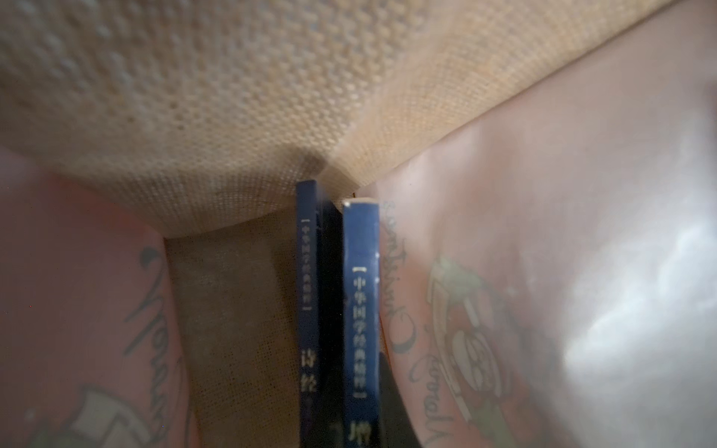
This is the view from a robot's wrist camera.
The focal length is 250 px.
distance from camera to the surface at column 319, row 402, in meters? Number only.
0.071
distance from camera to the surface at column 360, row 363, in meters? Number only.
0.065
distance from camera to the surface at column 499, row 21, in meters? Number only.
0.056
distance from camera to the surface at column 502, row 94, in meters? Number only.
0.077
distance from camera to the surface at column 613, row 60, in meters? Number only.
0.068
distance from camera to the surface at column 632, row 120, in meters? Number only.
0.064
